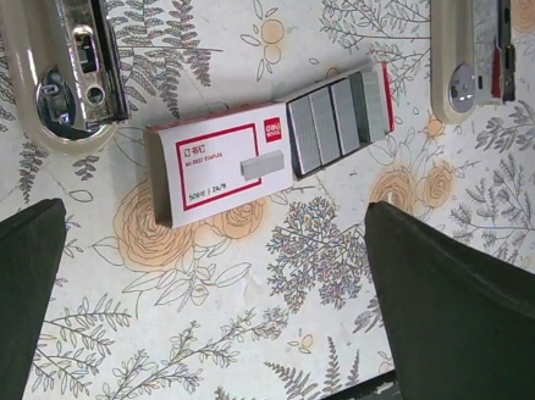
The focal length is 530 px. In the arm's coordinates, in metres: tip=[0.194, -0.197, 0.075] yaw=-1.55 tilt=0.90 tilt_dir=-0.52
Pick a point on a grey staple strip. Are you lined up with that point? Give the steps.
Grey staple strip: pixel (319, 96)
Where the gripper would land if lowered vertically: (122, 173)
Error right in the picture ≈ 0.094 m
Error up in the picture ≈ 0.029 m
Picture right, in the arm's axes = (cos(yaw), sin(yaw)) = (cos(-1.55), sin(-1.55)) = (0.021, -1.000)
Picture up, in the arm's axes = (-sin(yaw), cos(yaw)) = (1.000, 0.021)
Move = error right × picture right + error up × picture up = 0.094 × (0.021, -1.000) + 0.029 × (1.000, 0.021) = (0.031, -0.093) m
Goal = tip + move = (0.194, -0.197) + (0.031, -0.093) = (0.225, -0.290) m
Distance to move = √(0.031² + (-0.093)²) = 0.098 m
Lined up (within 0.02 m)? 0.098 ≥ 0.02, so no
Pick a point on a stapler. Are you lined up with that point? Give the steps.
Stapler: pixel (470, 27)
Where the gripper would land if lowered vertically: (122, 173)
Error right in the picture ≈ 0.201 m
Error up in the picture ≈ 0.066 m
Picture right, in the arm's axes = (cos(yaw), sin(yaw)) = (cos(-1.55), sin(-1.55)) = (0.021, -1.000)
Picture up, in the arm's axes = (-sin(yaw), cos(yaw)) = (1.000, 0.021)
Move = error right × picture right + error up × picture up = 0.201 × (0.021, -1.000) + 0.066 × (1.000, 0.021) = (0.070, -0.200) m
Goal = tip + move = (0.194, -0.197) + (0.070, -0.200) = (0.264, -0.397) m
Distance to move = √(0.070² + (-0.200)²) = 0.212 m
Lined up (within 0.02 m)? 0.212 ≥ 0.02, so no
